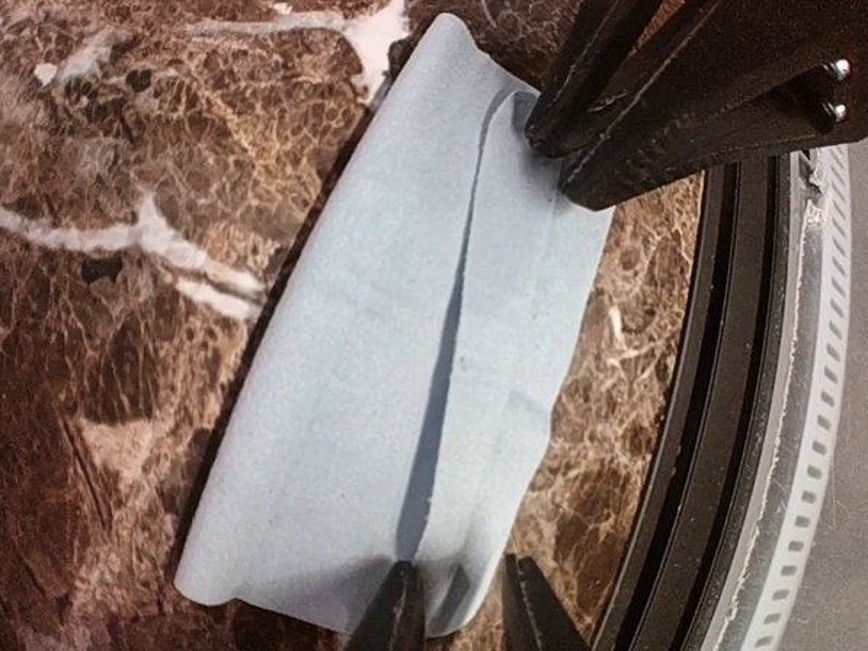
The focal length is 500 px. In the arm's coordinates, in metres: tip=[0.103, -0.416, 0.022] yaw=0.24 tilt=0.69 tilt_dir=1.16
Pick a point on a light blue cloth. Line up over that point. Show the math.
Light blue cloth: pixel (386, 439)
Going straight down, the gripper lands at: (450, 567)
Error right in the picture ≈ -0.014 m
Error up in the picture ≈ 0.030 m
Picture right, in the arm's axes = (cos(yaw), sin(yaw)) = (cos(0.24), sin(0.24)) = (0.971, 0.238)
Picture up, in the arm's axes = (-sin(yaw), cos(yaw)) = (-0.238, 0.971)
Move = error right × picture right + error up × picture up = -0.014 × (0.971, 0.238) + 0.030 × (-0.238, 0.971) = (-0.021, 0.026) m
Target = tip + move = (0.103, -0.416) + (-0.021, 0.026) = (0.082, -0.390) m
Length of the move = √((-0.021)² + 0.026²) = 0.033 m
Lined up to begin with (within 0.02 m)? 0.033 ≥ 0.02, so no
